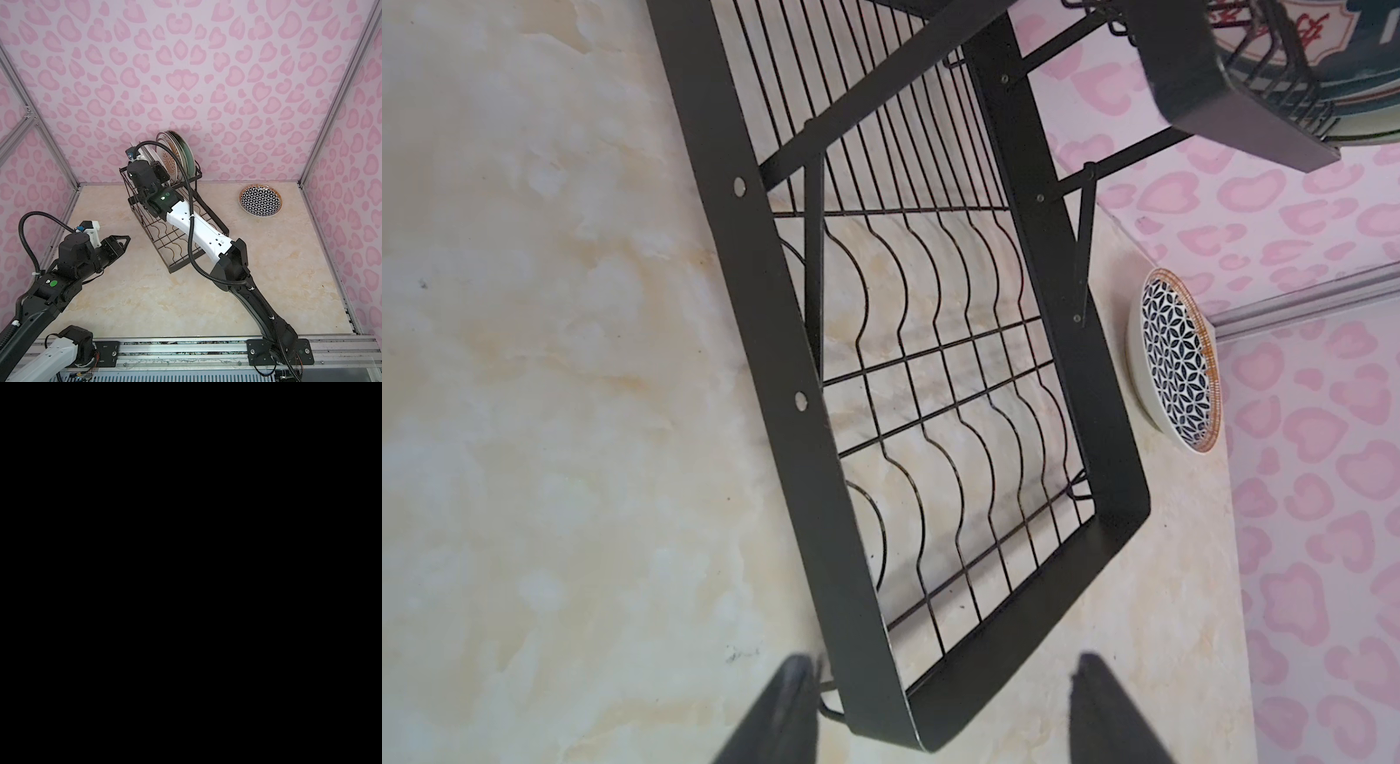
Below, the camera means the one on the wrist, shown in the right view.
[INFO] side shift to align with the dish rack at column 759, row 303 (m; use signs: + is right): -0.08
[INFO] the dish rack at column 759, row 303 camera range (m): 0.27
